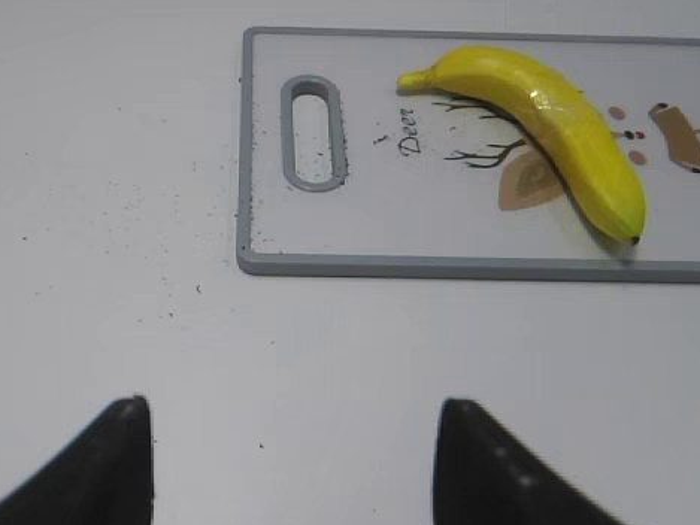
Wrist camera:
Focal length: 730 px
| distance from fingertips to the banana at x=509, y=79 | 41 cm |
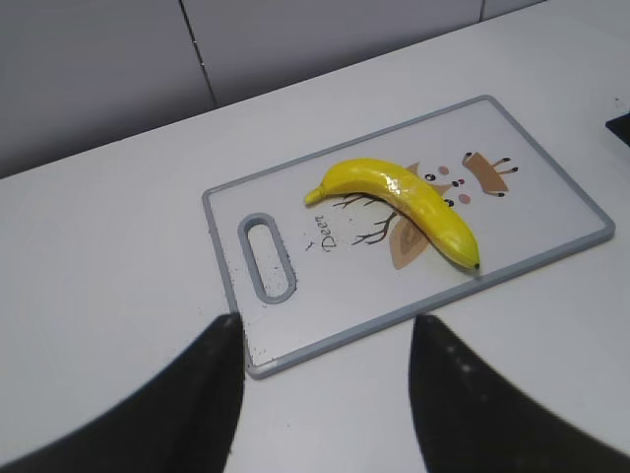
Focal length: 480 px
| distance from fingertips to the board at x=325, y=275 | 34 cm |
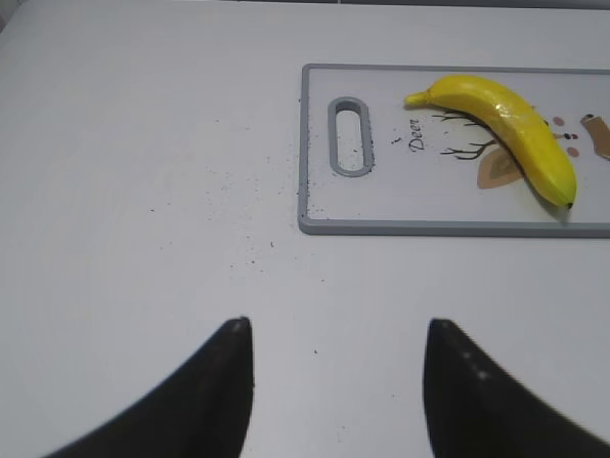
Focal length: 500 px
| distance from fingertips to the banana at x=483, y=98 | 41 cm |
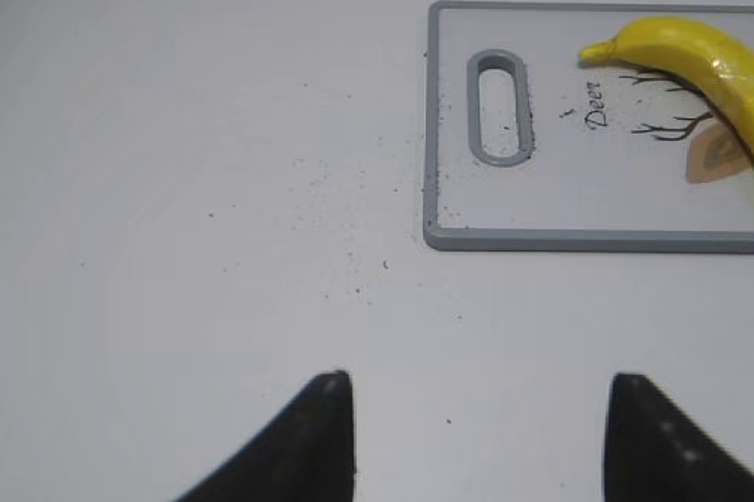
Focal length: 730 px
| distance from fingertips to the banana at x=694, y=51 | 41 cm |
